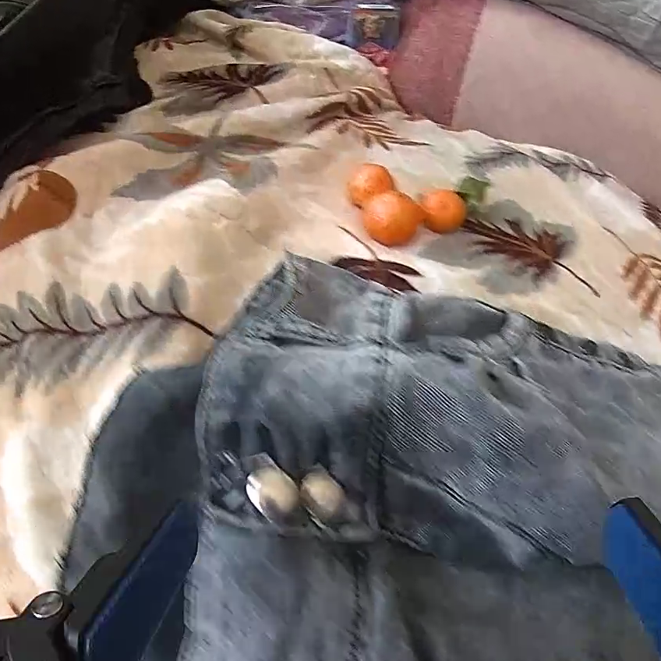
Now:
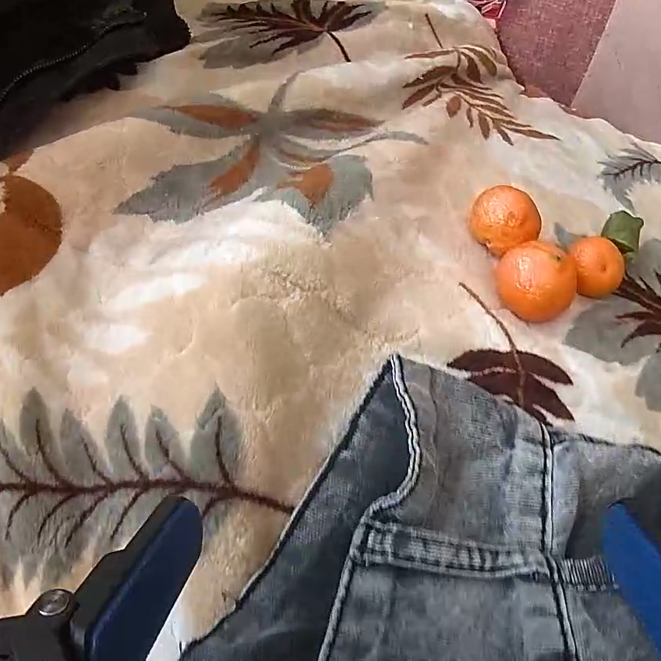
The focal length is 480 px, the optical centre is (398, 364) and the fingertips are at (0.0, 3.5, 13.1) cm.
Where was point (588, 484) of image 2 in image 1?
[422, 313]
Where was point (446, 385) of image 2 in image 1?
[320, 268]
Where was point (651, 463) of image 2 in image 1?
[480, 309]
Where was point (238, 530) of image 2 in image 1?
[181, 340]
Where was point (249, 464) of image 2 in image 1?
[191, 304]
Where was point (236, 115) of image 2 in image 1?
[188, 139]
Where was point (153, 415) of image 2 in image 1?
[133, 286]
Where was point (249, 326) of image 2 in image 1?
[194, 235]
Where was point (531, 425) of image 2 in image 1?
[380, 287]
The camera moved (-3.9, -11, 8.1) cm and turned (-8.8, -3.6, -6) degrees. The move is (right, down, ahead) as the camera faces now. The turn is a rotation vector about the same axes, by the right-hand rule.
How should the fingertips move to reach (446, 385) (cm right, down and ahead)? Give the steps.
Same point in image 1: (320, 268)
Lens distortion: small
Corrected for the turn = (320, 268) rotated by (8.8, 3.6, 6) degrees = (363, 183)
Shift in y = 183 − 385 = -202 px
Pixels from centre = 183 − 364 = -181 px
Depth = (focal length × move down − pixels from centre × move ahead) ÷ shift = (480 × (-11) − (-181) × 8.1) ÷ (-202) = (-5280 − (-1466.1)) ÷ (-202) = -3813.9 ÷ (-202) = 18.9 cm
Right of the camera = (x − centre x) × depth ÷ focal length = (446 − 398) × 18.9 ÷ 480 = 1.9 cm
Down from the camera = (y − centre y) × depth ÷ focal length = (385 − 364) × 18.9 ÷ 480 = 0.8 cm
From the fingertips = (right, down, depth) − fingertips = (1.9, 0.8, 18.9) − (0.0, 3.5, 13.1) = (1.9, -2.7, 5.8) cm
Between the fingers? no
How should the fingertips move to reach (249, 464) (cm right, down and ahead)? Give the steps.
Same point in image 1: (191, 304)
Lens distortion: large, but it mostly cancels out here
Corrected for the turn = (191, 304) rotated by (8.8, 3.6, 6) degrees = (231, 209)
Shift in y = 209 − 464 = -255 px
Pixels from centre = 209 − 364 = -155 px
Depth = (focal length × move down − pixels from centre × move ahead) ÷ shift = (480 × (-11) − (-155) × 8.1) ÷ (-255) = (-5280 − (-1255.5)) ÷ (-255) = -4024.5 ÷ (-255) = 15.8 cm
Right of the camera ≈ -5.2 cm
Down from the camera ≈ 3.5 cm
From the fingertips = (right, down, depth) − fingertips = (-5.2, 3.5, 15.8) − (0.0, 3.5, 13.1) = (-5.2, 0.0, 2.7) cm
Between the fingers? no
